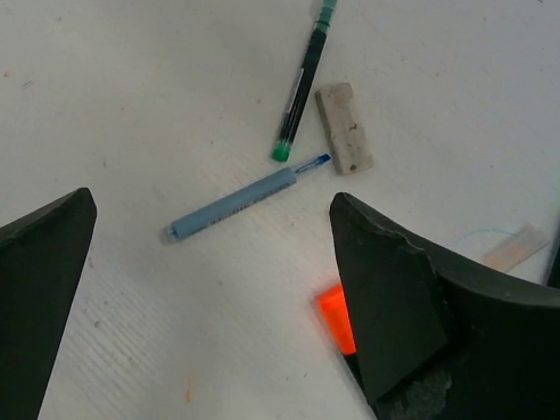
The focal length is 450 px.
1. Tell me the width of the small eraser in the real world. [centimeters] Tell me briefly.
2.1 centimeters
2. Before I go further, how long is the small eraser (centimeters)? Tell me briefly.
Around 5.5 centimeters, longest side.
3. Find the distance between the small eraser seen at (x=344, y=128) and the green-tipped pen seen at (x=304, y=84). [centimeters] Tell me briefly.
Around 3.6 centimeters.
4. Measure how far the orange highlighter cap seen at (x=334, y=318) and the blue pen seen at (x=236, y=206) are from each other. [centimeters] Tell me briefly.
Estimated: 8.2 centimeters.
